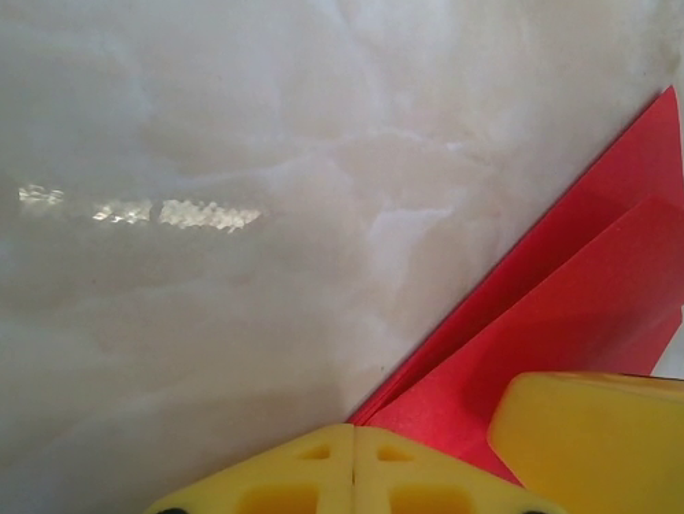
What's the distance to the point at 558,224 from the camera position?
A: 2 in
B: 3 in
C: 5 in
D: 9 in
C
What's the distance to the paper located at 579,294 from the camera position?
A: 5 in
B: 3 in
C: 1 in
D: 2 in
A
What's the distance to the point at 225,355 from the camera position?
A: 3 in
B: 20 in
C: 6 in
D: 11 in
A
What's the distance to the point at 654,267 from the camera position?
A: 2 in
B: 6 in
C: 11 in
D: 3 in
B
